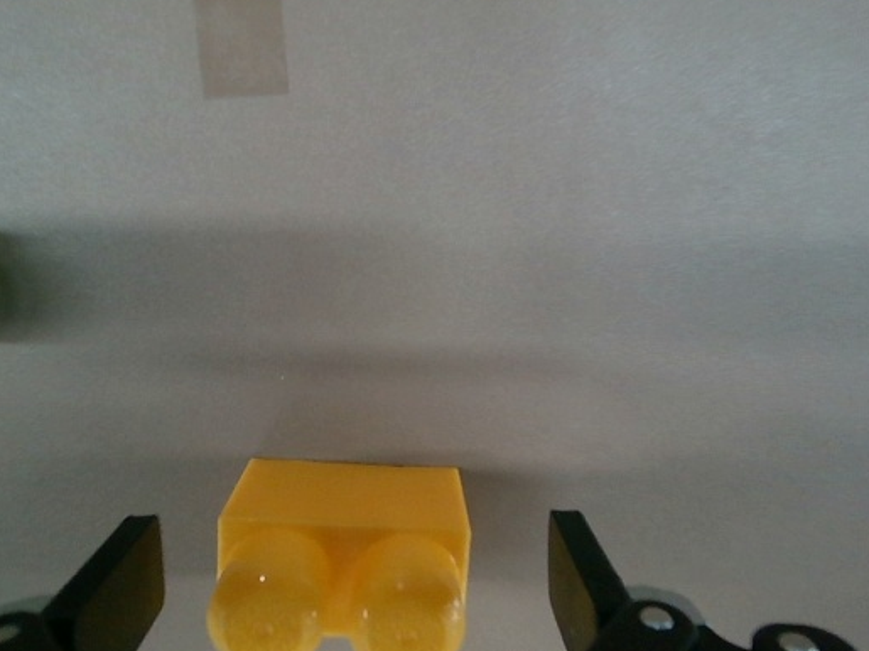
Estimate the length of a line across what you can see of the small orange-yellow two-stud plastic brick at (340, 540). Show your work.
Actual size ≈ 4.4 cm
Opposite edges: (336, 635), (344, 465)
Size in the image = √((344 - 336)² + (635 - 465)²) = 170 px
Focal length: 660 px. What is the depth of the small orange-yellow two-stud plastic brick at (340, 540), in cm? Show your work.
Distance = focal length · actual size / size in the image = 660 · 4.4 / 170 = 17.1 cm
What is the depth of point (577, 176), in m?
0.185
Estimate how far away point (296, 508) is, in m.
0.168
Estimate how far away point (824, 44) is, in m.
0.182
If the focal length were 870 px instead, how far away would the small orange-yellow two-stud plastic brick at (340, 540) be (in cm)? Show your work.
Distance = focal length · actual size / size in the image = 870 · 4.4 / 170 = 22.5 cm
